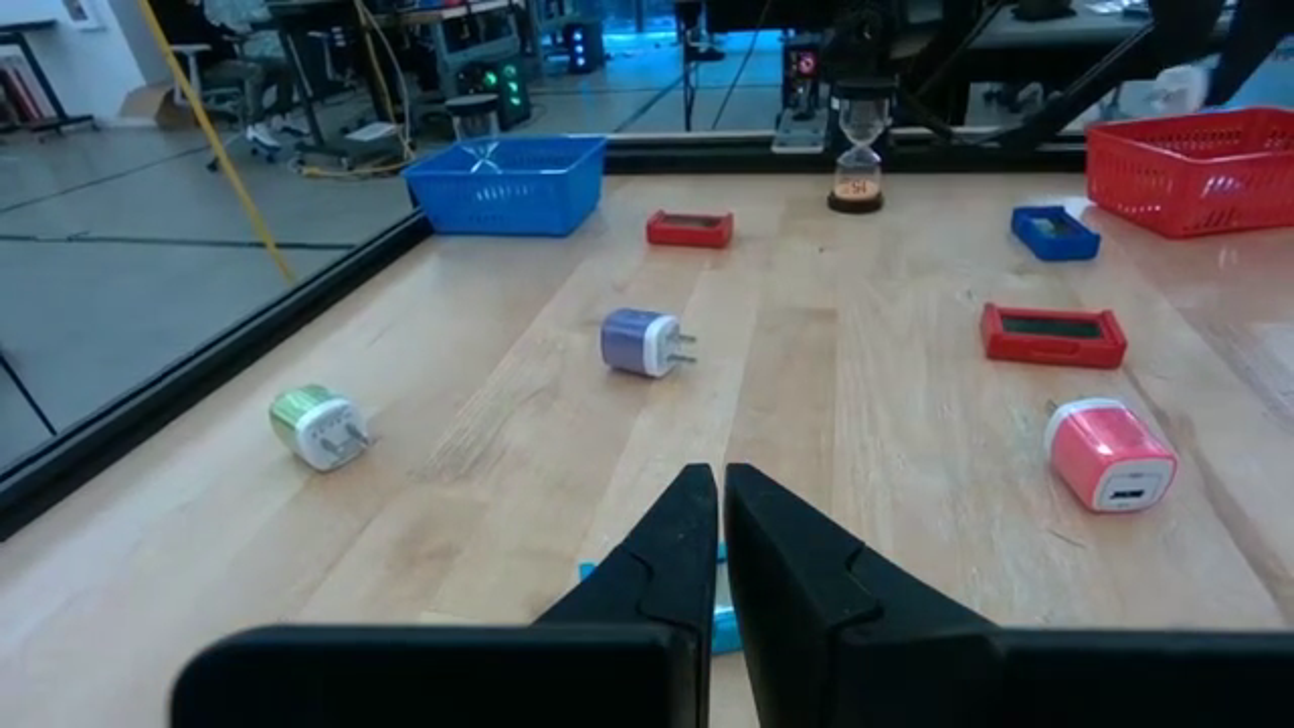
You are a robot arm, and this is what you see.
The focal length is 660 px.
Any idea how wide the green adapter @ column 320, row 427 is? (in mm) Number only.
43
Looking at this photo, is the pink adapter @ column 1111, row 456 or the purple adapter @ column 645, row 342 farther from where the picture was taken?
purple adapter
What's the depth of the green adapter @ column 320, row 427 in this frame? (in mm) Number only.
297
